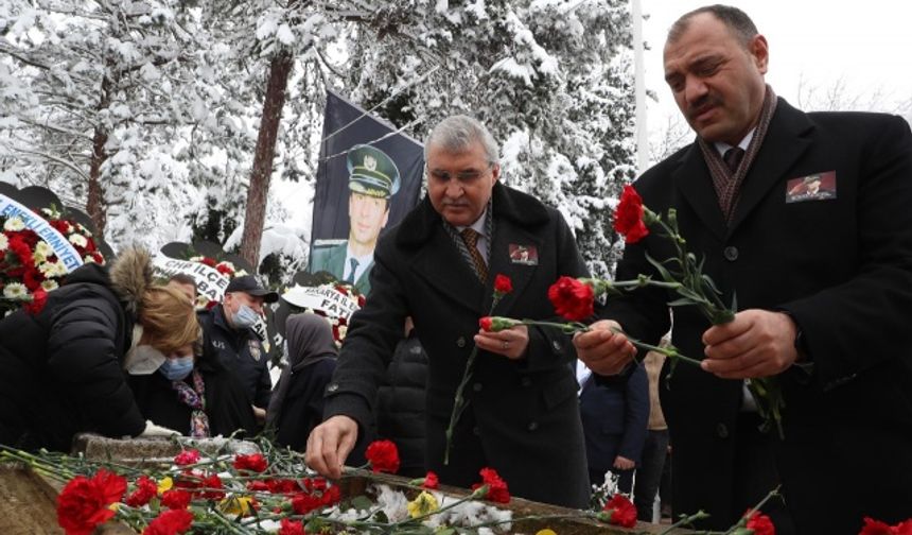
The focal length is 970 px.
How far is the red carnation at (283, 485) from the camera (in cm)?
236.3
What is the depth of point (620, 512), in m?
1.797
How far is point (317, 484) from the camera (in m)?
2.318
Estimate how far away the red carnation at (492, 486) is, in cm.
198.8
